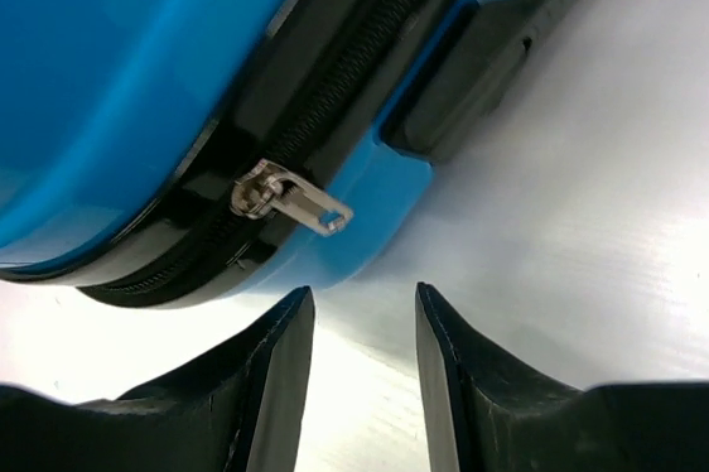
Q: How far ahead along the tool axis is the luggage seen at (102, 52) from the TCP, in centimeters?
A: 0.9 cm.
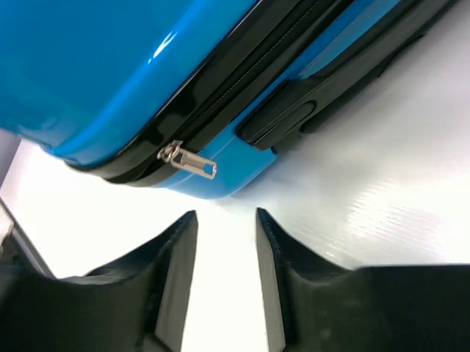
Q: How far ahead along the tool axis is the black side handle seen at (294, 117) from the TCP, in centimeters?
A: 5.6 cm.
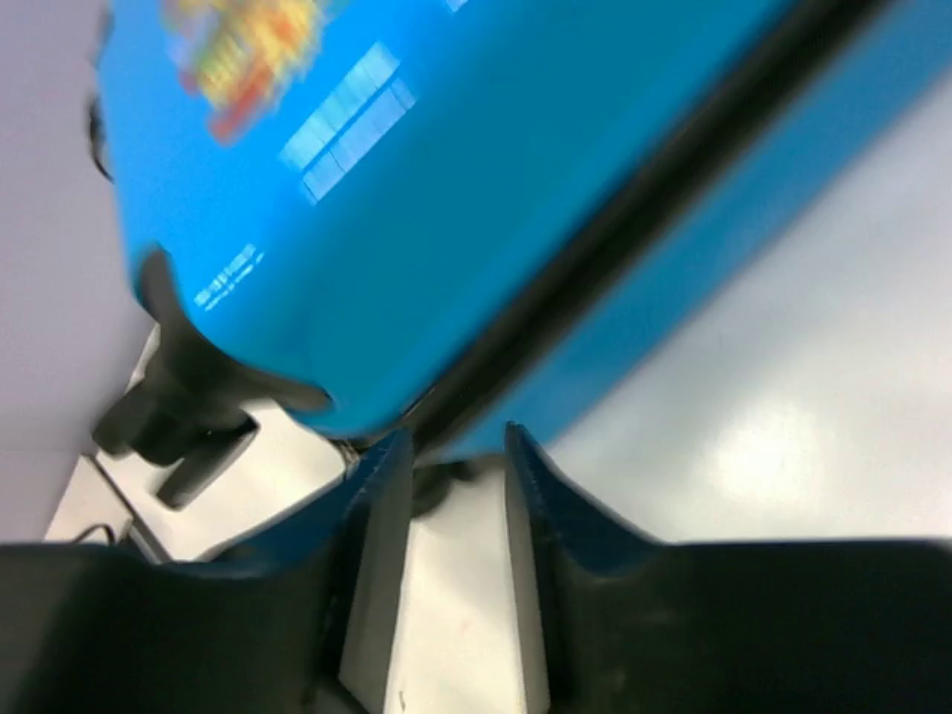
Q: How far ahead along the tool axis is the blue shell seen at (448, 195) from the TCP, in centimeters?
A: 8.3 cm.
